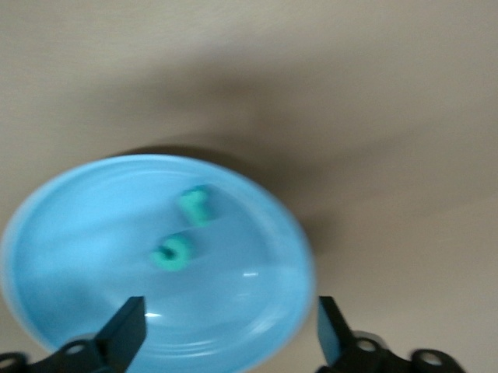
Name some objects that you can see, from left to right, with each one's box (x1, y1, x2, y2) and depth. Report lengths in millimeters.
- small teal plastic object: [1, 155, 314, 373], 225 mm
- small teal plastic object: [178, 186, 213, 227], 194 mm

